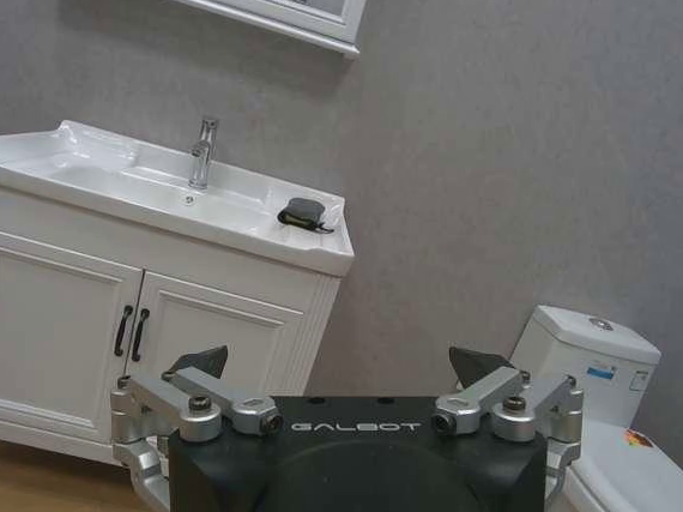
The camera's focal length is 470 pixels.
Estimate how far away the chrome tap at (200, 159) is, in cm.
126.4
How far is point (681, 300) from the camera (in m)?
1.446
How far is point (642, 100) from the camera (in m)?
1.281
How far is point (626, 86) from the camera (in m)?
1.272
